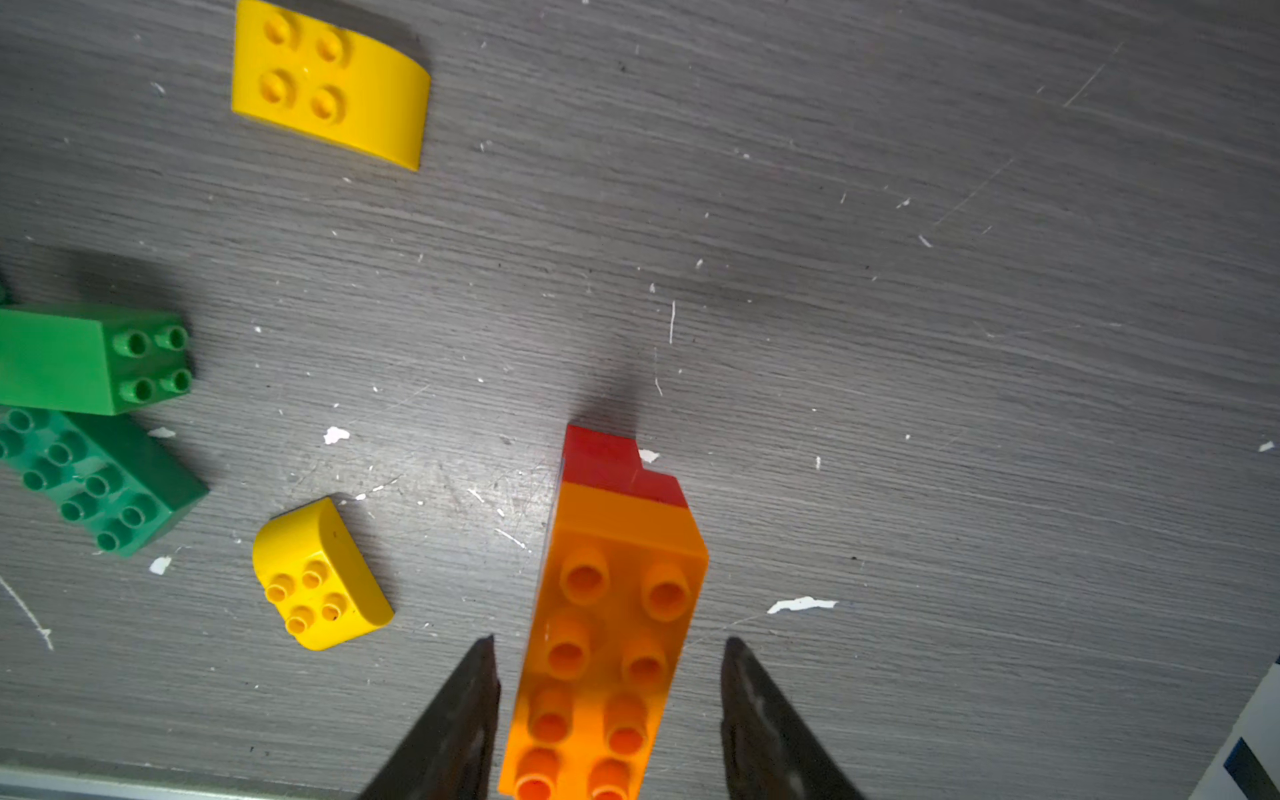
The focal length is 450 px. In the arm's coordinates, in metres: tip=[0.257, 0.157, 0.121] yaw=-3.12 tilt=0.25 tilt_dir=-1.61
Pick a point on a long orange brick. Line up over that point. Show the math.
Long orange brick: at (609, 644)
Spot straight below the gripper: (619, 658)
Error right in the picture ≈ -0.003 m
Error up in the picture ≈ 0.002 m
Picture right, in the arm's axes = (cos(yaw), sin(yaw)) = (cos(-3.12), sin(-3.12)) = (-1.000, -0.022)
Picture up, in the arm's axes = (-sin(yaw), cos(yaw)) = (0.022, -1.000)
Move = error right × picture right + error up × picture up = -0.003 × (-1.000, -0.022) + 0.002 × (0.022, -1.000) = (0.003, -0.002) m
New position = tip + move = (0.257, 0.157) + (0.003, -0.002) = (0.260, 0.155) m
Distance to move = √(0.003² + (-0.002)²) = 0.004 m
Already lined up (within 0.02 m)? 0.004 < 0.02, so yes
